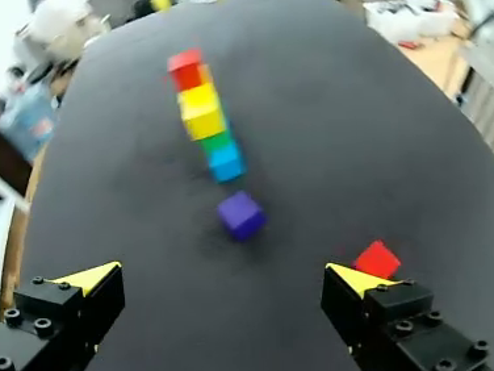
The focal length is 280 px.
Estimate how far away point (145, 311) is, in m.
0.244
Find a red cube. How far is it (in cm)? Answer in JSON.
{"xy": [377, 258], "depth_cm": 19.4}
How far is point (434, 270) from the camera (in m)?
0.192
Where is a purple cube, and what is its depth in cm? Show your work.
Pixel: (239, 216)
Edge pixels: (224, 200), (255, 230)
Size in pixels = sqrt((255 - 224)^2 + (230 - 200)^2) = 43 px
Actual size ≈ 4.2 cm
Distance = focal length * actual size / size in pixels = 280 * 4.2 / 43 = 27.3 cm
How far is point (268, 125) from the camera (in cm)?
35.3
